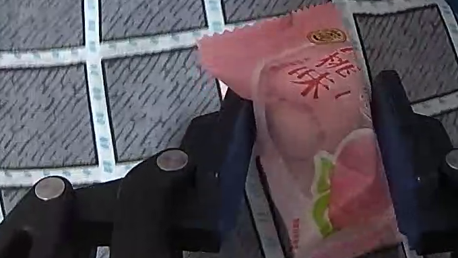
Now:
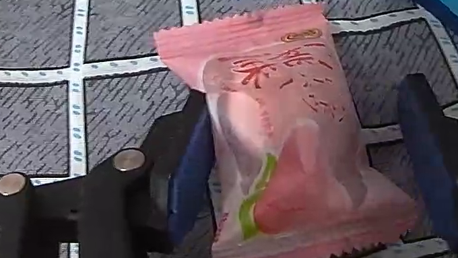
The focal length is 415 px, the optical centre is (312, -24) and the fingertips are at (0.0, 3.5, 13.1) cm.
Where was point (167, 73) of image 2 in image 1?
[190, 53]
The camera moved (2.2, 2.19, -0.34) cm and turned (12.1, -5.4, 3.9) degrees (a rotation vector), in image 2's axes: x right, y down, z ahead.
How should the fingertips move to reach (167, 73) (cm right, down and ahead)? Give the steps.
In image 1: (190, 53)
Lens distortion: noticeable, but triangulation still works here
Corrected for the turn = (190, 53) rotated by (-12.1, 5.4, -3.9) degrees = (234, 153)
Disparity in y = 153 - 73 = 80 px
Pixels from centre = 153 - (-24) = 177 px
Depth = (focal length · move down - pixels from centre · move ahead) / disparity = (415 · 2.19 - 177 · (-0.34)) / 80 = (908.85 - (-60.18)) / 80 = 969.03 / 80 = 12.1 cm
Right of the camera ≈ -4.5 cm
Down from the camera ≈ 3.0 cm
Offset = (right, down, depth) - fingertips = (-4.5, 3.0, 12.1) - (0.0, 3.5, 13.1) = (-4.5, -0.5, -1.0) cm
Would the fingertips close on that exact spot? maybe
